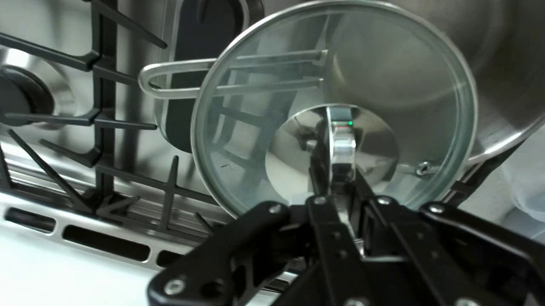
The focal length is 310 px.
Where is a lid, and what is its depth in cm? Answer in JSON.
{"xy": [409, 100], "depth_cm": 18.1}
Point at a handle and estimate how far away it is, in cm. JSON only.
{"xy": [250, 62], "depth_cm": 16.8}
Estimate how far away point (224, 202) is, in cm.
19.9
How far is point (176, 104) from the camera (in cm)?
41.4
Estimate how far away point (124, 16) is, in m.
0.318
